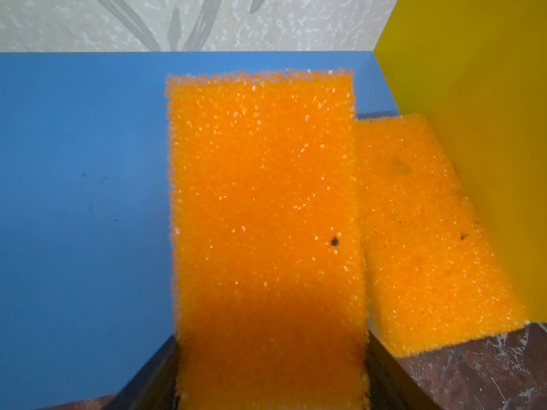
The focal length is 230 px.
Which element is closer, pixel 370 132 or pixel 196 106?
pixel 196 106

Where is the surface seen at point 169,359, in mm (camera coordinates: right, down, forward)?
(-33, 46, 72)

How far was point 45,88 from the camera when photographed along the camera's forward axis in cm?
15.1

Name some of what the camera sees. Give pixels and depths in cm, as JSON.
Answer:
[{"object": "blue board", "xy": [51, 195], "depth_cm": 12.6}, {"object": "orange sponge", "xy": [265, 213], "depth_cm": 8.0}]

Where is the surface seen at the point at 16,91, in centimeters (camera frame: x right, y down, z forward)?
(-16.7, -6.9, 14.8)

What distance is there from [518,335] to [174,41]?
0.537 metres

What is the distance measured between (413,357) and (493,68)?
0.836 feet

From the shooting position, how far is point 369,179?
0.407 ft

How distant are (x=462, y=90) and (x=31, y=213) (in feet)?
0.784

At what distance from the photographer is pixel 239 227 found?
0.079m

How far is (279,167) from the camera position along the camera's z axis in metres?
0.081

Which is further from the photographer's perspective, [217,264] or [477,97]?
[477,97]

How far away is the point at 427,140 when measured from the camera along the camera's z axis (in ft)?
0.449

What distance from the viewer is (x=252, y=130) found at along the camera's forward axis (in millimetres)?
82

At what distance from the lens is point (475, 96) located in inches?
4.67

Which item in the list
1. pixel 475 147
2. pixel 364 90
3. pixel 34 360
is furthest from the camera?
pixel 364 90

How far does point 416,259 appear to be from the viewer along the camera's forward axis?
0.110 metres

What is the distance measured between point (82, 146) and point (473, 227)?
223 mm
